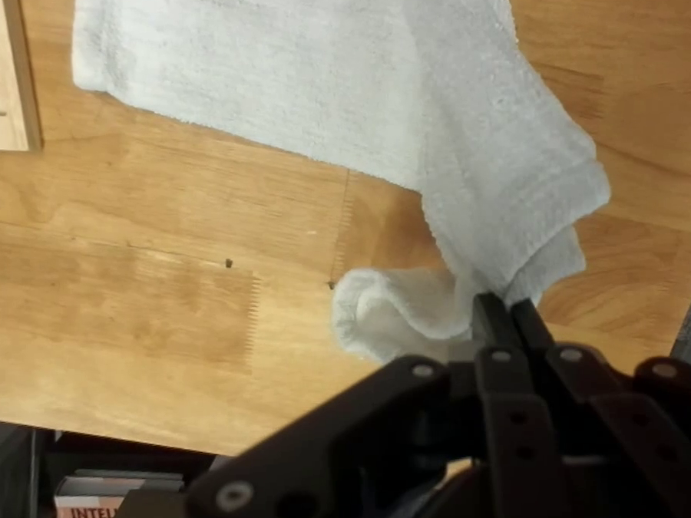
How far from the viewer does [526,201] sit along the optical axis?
16.4 cm

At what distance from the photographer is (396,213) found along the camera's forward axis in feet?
1.13

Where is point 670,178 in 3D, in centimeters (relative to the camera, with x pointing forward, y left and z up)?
(32.8, -20.0, 5.0)

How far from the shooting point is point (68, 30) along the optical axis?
0.32m

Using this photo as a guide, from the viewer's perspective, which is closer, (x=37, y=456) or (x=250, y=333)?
(x=250, y=333)

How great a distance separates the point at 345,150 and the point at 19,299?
23.2 cm

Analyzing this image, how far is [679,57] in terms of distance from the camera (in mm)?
302

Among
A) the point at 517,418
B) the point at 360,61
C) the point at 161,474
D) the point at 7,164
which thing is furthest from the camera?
the point at 161,474

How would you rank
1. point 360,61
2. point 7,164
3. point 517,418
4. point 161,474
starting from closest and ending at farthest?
point 517,418
point 360,61
point 7,164
point 161,474

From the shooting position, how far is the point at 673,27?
0.30 meters

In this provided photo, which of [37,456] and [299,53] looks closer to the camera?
[299,53]

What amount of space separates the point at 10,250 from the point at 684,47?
1.377 feet

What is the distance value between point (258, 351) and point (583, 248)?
0.22m

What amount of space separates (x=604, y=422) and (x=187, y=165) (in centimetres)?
29.6

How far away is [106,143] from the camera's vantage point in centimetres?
34.1

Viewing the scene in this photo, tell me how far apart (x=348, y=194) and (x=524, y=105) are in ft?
0.57

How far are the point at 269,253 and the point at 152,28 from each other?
14.0 centimetres

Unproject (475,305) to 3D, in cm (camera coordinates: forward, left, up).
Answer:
(16.0, -3.8, -1.3)

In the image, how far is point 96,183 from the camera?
13.80 inches

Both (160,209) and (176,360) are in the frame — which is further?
(176,360)

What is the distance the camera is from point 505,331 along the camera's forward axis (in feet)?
0.46

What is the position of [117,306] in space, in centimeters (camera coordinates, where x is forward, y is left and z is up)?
(38.0, 14.5, -3.1)

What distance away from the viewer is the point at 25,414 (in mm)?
419
